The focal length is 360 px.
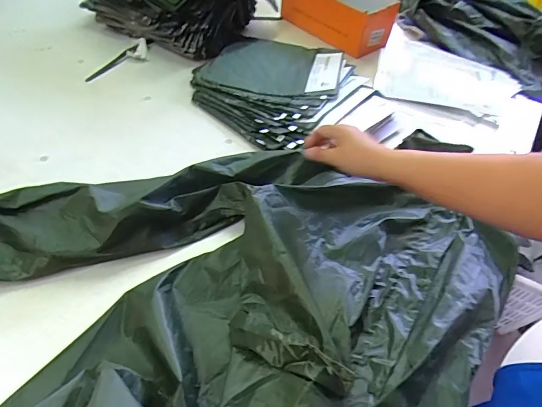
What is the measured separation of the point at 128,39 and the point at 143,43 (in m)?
0.05

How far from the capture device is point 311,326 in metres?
0.41

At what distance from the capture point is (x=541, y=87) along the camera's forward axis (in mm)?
1064

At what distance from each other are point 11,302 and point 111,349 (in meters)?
0.15

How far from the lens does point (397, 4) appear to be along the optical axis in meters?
1.15

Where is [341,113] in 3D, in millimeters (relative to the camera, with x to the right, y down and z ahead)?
(154, -196, 788)

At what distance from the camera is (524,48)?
117.8cm

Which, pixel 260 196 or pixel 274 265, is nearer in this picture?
pixel 274 265

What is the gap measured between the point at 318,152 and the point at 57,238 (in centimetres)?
37.7

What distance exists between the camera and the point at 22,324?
0.45 metres

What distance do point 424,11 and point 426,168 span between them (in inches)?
44.85

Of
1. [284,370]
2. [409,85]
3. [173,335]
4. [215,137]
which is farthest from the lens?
[409,85]

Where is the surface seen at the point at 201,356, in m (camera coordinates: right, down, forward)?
(-0.086, 0.189, 0.444)

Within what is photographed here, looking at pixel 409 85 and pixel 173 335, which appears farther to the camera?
pixel 409 85

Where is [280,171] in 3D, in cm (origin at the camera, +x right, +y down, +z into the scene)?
(1.6, -5.5, 60.6)

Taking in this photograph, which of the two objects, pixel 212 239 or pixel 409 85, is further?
pixel 409 85

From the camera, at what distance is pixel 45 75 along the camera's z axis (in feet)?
2.63

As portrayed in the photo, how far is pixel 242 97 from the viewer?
775 millimetres

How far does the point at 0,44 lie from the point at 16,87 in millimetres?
188

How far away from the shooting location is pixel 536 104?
1.02 meters

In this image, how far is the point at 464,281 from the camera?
1.659 ft

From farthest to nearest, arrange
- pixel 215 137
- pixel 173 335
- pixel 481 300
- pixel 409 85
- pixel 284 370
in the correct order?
pixel 409 85 → pixel 215 137 → pixel 481 300 → pixel 173 335 → pixel 284 370

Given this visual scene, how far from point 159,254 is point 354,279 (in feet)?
0.94
